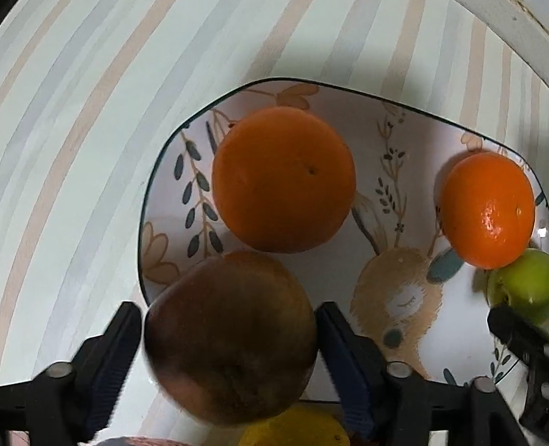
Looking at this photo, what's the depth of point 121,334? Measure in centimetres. 8.3 cm
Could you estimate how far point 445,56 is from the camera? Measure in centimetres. 19.3 cm
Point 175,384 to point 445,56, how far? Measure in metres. 0.261 m
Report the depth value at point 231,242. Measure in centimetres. 15.9 cm
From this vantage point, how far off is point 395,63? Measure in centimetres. 18.6 cm
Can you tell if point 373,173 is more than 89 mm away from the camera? yes
